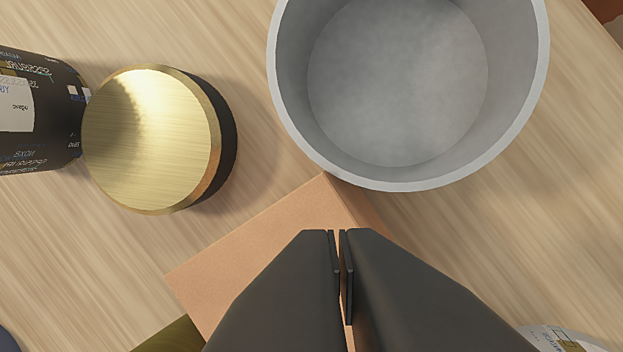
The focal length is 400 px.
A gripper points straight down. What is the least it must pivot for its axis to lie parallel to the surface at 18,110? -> 0 deg
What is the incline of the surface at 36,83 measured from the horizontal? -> 90 deg
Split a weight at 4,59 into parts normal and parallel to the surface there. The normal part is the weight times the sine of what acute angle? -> 0 deg
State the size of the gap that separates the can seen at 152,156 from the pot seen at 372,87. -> 42 millimetres
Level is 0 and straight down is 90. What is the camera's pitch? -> 79 deg
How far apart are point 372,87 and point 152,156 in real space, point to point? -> 128 millimetres
